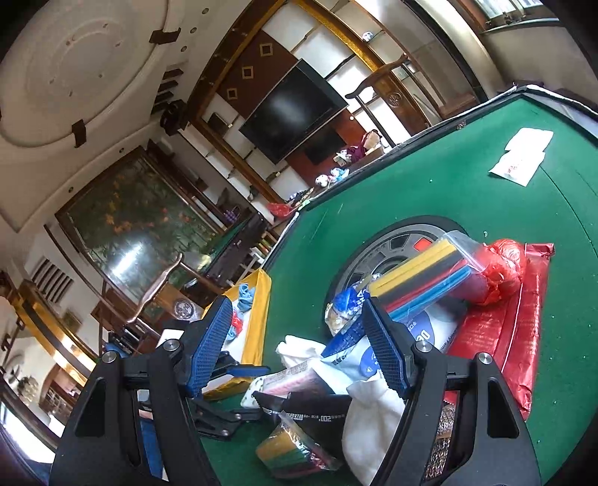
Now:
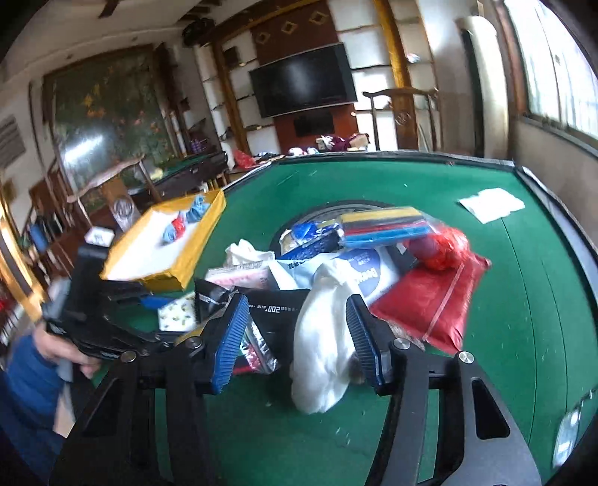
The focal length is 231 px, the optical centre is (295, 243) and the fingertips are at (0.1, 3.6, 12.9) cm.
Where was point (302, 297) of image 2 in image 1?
[347, 405]
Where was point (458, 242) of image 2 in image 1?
[509, 261]
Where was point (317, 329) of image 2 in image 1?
[366, 446]
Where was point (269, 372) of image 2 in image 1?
[333, 469]
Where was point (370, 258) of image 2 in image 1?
[417, 322]
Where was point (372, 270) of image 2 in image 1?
[422, 332]
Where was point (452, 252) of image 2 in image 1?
[504, 282]
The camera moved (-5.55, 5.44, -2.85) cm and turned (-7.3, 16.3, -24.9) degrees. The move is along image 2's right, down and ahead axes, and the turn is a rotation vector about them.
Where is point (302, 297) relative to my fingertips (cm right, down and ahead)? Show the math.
Match in image 1: (347, 405)
Lens distortion: noticeable, but triangulation still works here
With the camera's turn undone = (347, 405) rotated by (7.3, -16.3, 24.9) degrees = (219, 360)
Parallax in x = 219 - 302 = -83 px
Pixels from centre = 219 - 295 = -76 px
Depth = (focal length * move right - pixels from centre * move ahead) / parallax = (231 * (-5.55) - (-76) * (-2.85)) / (-83) = (-1282.05 - 216.6) / (-83) = -1498.65 / (-83) = 18.1 cm
Right of the camera = (x - centre x) * depth / focal length = (302 - 295) * 18.1 / 231 = 0.5 cm
Down from the camera = (y - centre y) * depth / focal length = (297 - 243) * 18.1 / 231 = 4.2 cm
Offset = (right, down, depth) - fingertips = (0.5, 4.2, 18.1) - (0.1, 3.6, 12.9) = (0.4, 0.6, 5.2) cm
Between the fingers? no
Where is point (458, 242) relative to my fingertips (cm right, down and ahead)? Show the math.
Match in image 1: (509, 261)
Lens distortion: too large to triangulate
Estimated depth ≈ 18.5 cm
Right of the camera ≈ 16.0 cm
Down from the camera ≈ -0.2 cm
Offset = (right, down, depth) - fingertips = (16.0, -0.2, 18.5) - (0.1, 3.6, 12.9) = (15.9, -3.8, 5.6) cm
Between the fingers? no
